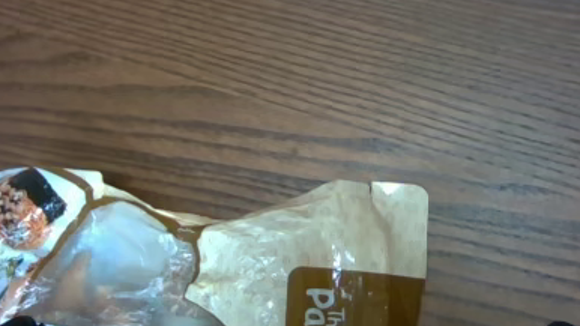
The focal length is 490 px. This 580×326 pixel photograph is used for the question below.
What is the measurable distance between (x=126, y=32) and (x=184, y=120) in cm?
6.7

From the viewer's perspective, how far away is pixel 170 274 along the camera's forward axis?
0.23m

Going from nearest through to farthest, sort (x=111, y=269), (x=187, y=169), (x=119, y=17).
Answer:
(x=111, y=269)
(x=187, y=169)
(x=119, y=17)

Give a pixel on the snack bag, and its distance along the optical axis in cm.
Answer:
[277,304], 20.5 cm

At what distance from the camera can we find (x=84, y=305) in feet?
0.78

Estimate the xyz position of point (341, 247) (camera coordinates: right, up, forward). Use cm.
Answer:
(2.3, -3.7, 21.4)

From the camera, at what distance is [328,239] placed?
21.5 centimetres

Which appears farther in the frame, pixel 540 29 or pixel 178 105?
pixel 178 105

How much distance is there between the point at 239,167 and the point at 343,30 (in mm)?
90

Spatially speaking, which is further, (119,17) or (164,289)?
(119,17)

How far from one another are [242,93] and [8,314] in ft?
0.53

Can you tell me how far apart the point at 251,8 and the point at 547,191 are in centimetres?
17.7

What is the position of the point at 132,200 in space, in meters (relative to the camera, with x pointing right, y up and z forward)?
(-0.077, -0.019, 0.242)

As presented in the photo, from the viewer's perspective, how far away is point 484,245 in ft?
0.73

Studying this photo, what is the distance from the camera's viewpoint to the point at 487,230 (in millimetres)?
222

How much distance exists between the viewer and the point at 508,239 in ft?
0.72

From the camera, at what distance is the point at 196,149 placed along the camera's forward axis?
0.869 ft

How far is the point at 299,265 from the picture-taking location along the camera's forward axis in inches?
8.23
